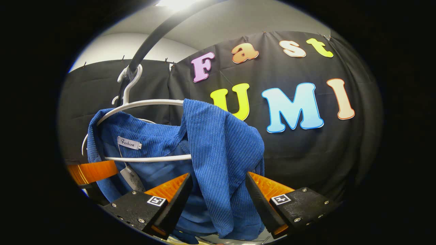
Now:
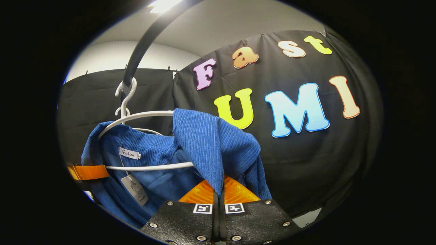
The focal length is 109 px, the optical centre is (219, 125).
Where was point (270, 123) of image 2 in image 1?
[266, 118]
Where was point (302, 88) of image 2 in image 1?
[299, 87]
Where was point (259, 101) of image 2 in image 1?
[255, 97]
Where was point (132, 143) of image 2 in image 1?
[132, 132]
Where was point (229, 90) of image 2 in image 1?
[226, 84]
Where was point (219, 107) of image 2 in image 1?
[215, 99]
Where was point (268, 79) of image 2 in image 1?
[266, 76]
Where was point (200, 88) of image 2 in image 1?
[197, 81]
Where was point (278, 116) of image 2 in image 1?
[273, 112]
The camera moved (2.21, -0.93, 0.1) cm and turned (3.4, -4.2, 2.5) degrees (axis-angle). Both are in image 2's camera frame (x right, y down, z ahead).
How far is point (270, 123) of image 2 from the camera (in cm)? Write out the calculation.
Same point in image 1: (266, 118)
Lens distortion: too large to triangulate
Depth: about 61.6 cm
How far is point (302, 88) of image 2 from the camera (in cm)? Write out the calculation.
Same point in image 1: (299, 87)
Lens distortion: too large to triangulate
Depth: about 46.8 cm
